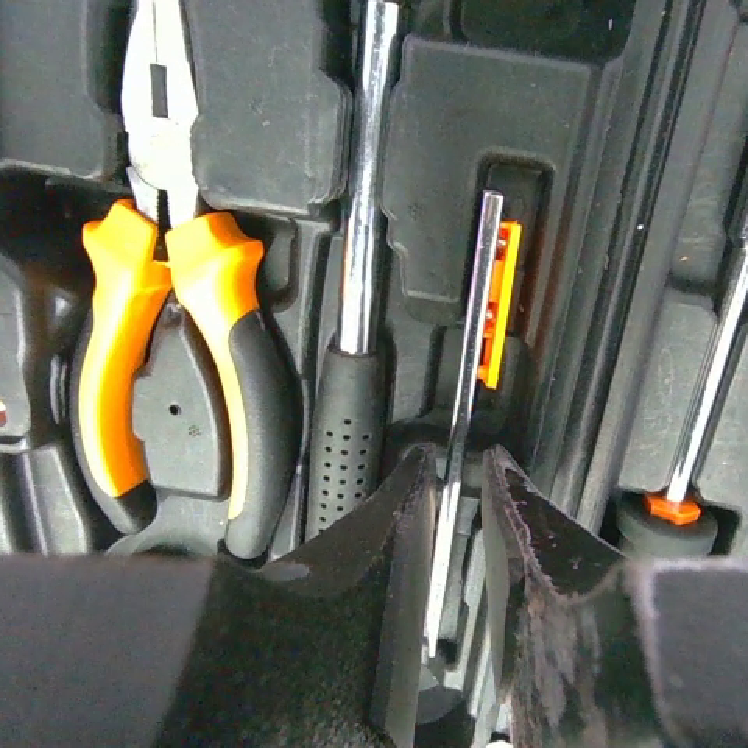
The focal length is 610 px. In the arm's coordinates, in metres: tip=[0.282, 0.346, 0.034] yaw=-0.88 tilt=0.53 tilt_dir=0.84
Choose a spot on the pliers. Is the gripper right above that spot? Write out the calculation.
Pliers: at (211, 265)
Where the gripper would land: (457, 457)
Offset right in the image ≈ -0.054 m
Offset up in the image ≈ 0.046 m
Image right, in the arm's axes = (cos(yaw), sin(yaw)) = (cos(-0.88), sin(-0.88)) = (0.637, -0.771)
Image up, in the arm's axes = (-sin(yaw), cos(yaw)) = (0.771, 0.637)
Move = offset right × image right + offset up × image up = -0.054 × (0.637, -0.771) + 0.046 × (0.771, 0.637) = (0.001, 0.071) m
Target = tip + move = (0.282, 0.346) + (0.001, 0.071) = (0.283, 0.417) m
Distance to move = √(0.001² + 0.071²) = 0.071 m
Lined up (within 0.02 m)? 0.071 ≥ 0.02, so no
